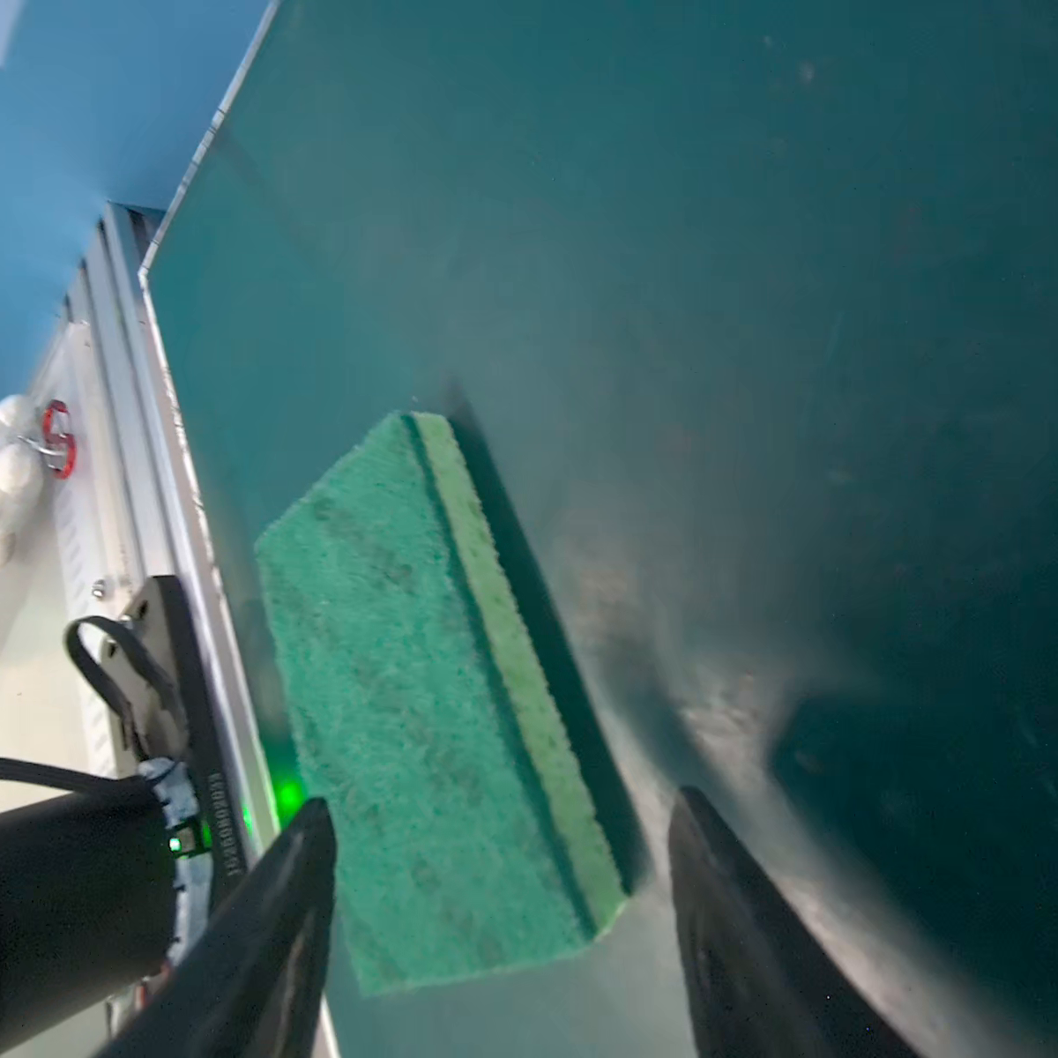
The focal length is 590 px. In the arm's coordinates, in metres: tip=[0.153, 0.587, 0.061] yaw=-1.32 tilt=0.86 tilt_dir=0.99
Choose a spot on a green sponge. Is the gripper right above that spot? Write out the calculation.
Green sponge: at (435, 755)
Going straight down, the gripper lands at: (611, 773)
Error right in the picture ≈ -0.036 m
Error up in the picture ≈ 0.001 m
Picture right, in the arm's axes = (cos(yaw), sin(yaw)) = (cos(-1.32), sin(-1.32)) = (0.248, -0.969)
Picture up, in the arm's axes = (-sin(yaw), cos(yaw)) = (0.969, 0.248)
Move = error right × picture right + error up × picture up = -0.036 × (0.248, -0.969) + 0.001 × (0.969, 0.248) = (-0.008, 0.035) m
Goal = tip + move = (0.153, 0.587) + (-0.008, 0.035) = (0.145, 0.622) m
Length of the move = √((-0.008)² + 0.035²) = 0.036 m
Lined up (within 0.02 m)? 0.036 ≥ 0.02, so no
